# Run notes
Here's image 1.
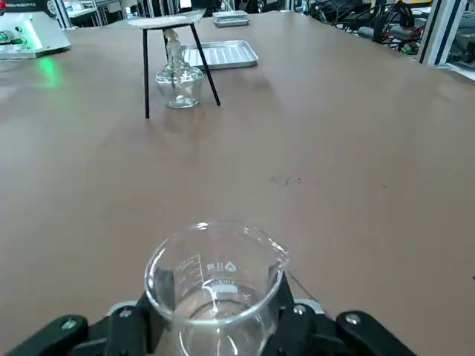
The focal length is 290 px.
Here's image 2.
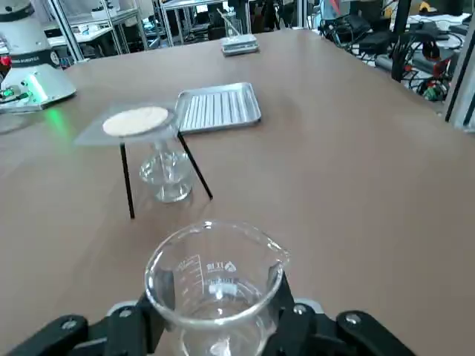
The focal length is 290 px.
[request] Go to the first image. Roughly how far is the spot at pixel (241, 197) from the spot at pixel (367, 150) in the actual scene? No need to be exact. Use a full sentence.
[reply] Taking depth into account, the spot at pixel (241, 197) and the spot at pixel (367, 150) are 169 mm apart.
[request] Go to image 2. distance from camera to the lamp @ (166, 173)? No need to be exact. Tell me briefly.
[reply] The lamp @ (166, 173) lies at roughly 402 mm from the camera.
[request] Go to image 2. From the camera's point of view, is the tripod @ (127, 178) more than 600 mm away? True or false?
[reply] false
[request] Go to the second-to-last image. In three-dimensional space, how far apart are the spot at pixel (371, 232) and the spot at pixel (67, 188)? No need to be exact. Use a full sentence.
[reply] The spot at pixel (371, 232) and the spot at pixel (67, 188) sit about 299 mm from each other.
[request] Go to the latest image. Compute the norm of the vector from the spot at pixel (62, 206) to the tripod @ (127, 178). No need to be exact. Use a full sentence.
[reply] Taking depth into account, the spot at pixel (62, 206) and the tripod @ (127, 178) are 155 mm apart.
